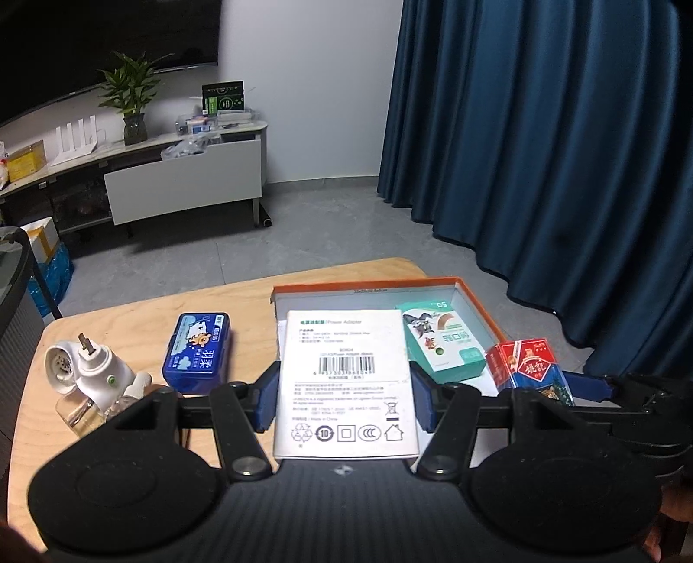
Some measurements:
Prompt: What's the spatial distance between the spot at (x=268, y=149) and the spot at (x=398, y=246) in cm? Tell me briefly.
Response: Estimated: 83.3 cm.

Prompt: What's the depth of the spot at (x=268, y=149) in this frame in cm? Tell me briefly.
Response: Maybe 149.4 cm.

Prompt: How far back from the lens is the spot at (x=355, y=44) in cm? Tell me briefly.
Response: Approximately 125.0 cm.

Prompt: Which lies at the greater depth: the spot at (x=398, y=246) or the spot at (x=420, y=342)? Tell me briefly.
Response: The spot at (x=398, y=246), it's more distant.

